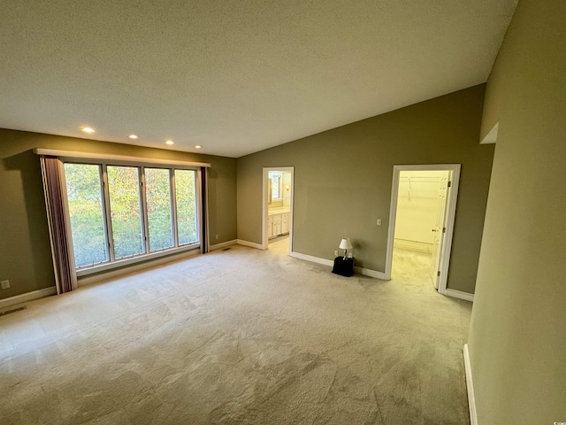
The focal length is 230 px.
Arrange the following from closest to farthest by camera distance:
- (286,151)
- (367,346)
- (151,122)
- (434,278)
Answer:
(367,346) → (151,122) → (434,278) → (286,151)

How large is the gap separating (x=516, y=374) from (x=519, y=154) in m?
1.18

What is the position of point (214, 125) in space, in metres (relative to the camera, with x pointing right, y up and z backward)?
(-1.06, 1.35, -3.62)

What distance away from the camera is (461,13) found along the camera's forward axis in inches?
70.1

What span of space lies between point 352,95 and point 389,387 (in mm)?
3222

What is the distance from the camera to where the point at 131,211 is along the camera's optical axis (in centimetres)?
443

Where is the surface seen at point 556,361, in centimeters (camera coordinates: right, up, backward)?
(88, -48, -75)

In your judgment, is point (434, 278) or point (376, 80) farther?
point (434, 278)

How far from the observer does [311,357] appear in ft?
7.68

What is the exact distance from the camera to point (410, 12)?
5.63ft

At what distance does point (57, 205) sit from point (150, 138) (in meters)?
1.68

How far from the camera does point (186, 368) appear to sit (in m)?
2.18

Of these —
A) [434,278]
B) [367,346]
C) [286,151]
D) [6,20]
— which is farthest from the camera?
[286,151]

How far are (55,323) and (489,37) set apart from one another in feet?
18.1

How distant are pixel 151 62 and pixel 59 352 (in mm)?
2954

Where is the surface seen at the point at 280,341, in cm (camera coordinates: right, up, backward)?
(-2, -142, -257)

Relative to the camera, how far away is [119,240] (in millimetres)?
4316

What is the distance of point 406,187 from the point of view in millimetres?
6074

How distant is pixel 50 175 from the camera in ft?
11.0

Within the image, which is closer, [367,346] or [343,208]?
[367,346]

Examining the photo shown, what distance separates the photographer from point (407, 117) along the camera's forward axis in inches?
149

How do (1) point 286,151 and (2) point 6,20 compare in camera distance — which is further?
(1) point 286,151

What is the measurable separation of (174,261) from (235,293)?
85.1 inches
